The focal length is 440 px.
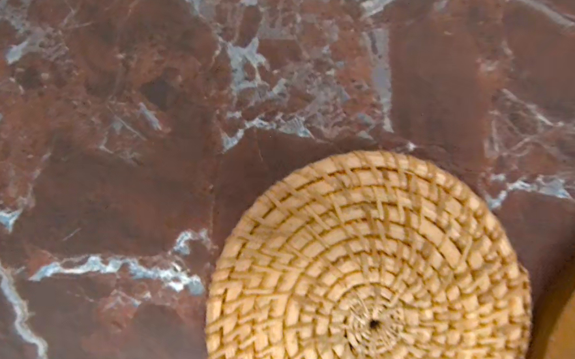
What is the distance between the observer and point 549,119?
149 millimetres

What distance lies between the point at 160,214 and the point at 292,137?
49mm

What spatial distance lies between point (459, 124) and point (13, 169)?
145mm

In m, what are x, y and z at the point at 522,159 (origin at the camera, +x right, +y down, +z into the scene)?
(0.079, -0.006, 0.149)

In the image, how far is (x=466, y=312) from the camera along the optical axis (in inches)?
5.61

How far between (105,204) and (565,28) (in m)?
0.159

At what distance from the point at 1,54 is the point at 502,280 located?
6.82 inches

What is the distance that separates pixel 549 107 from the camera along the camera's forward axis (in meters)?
0.149

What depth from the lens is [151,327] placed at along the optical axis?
14.2cm

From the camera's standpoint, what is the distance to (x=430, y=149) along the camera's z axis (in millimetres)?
147

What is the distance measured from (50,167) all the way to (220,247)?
0.194 ft

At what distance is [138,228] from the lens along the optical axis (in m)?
0.142

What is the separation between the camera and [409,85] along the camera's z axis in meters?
0.146

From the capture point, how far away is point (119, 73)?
141 millimetres

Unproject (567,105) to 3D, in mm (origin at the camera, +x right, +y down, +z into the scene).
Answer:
(93, -22, 149)

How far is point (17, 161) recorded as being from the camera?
0.458 ft

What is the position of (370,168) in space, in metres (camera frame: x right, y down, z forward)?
(0.026, -0.003, 0.141)

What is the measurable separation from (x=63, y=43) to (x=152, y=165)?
0.044 metres
